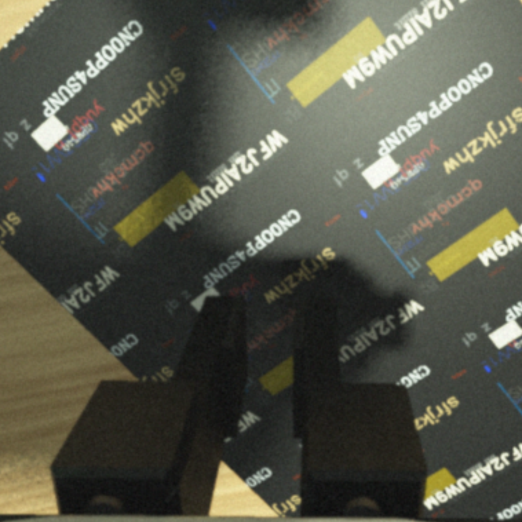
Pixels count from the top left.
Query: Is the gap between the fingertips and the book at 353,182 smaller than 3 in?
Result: yes
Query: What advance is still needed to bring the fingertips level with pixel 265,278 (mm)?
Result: 29 mm
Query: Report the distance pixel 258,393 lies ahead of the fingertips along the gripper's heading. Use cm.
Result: 2.9 cm
